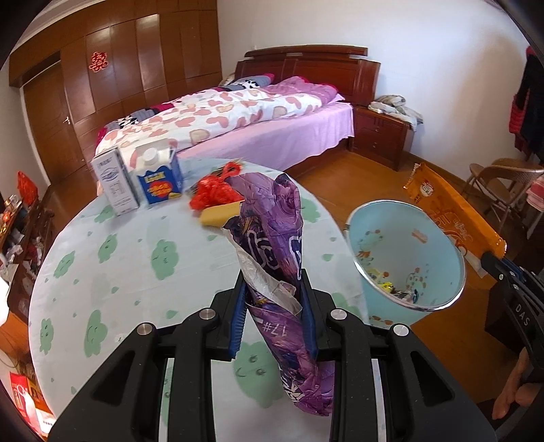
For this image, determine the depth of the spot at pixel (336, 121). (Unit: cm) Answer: ~150.6 centimetres
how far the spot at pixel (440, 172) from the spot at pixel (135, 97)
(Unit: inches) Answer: ~158.6 inches
